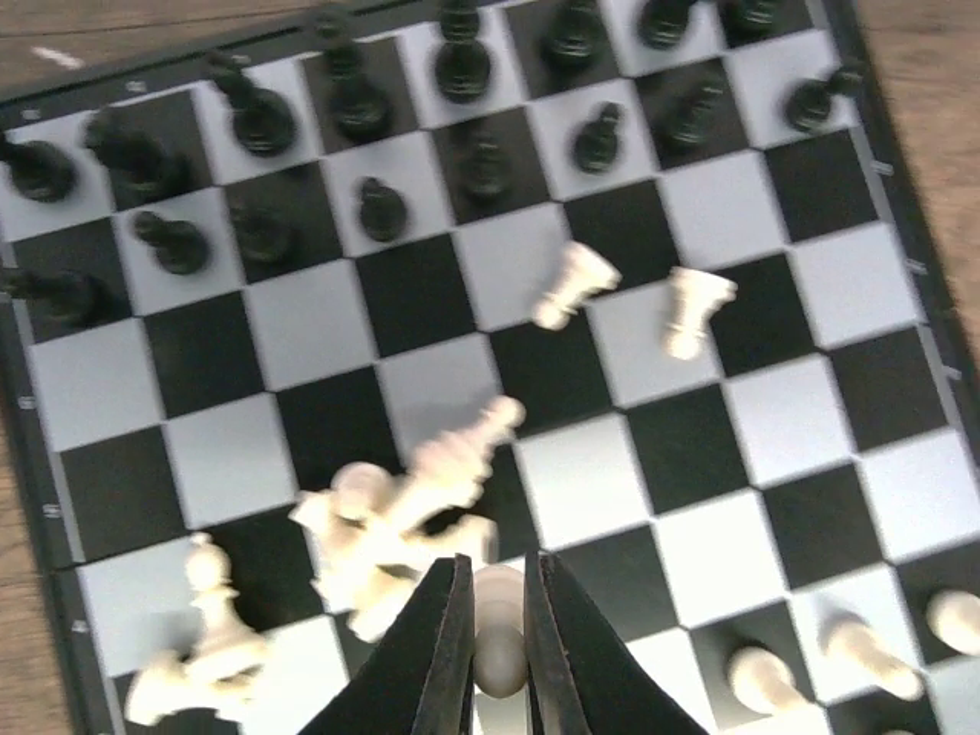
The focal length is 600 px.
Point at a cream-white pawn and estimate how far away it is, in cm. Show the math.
Location: (590, 274)
Edges: (560, 328), (597, 254)
Apparent size = √((597 − 560)² + (328 − 254)²) = 83 px
Real size ≈ 2.4 cm
Depth = focal length × real size / apparent size = 600 × 2.4 / 83 = 17.3 cm
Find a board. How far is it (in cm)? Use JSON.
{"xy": [767, 486], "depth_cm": 17.3}
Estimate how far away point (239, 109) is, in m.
0.160
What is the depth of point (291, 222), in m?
0.175
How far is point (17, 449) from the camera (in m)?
0.169
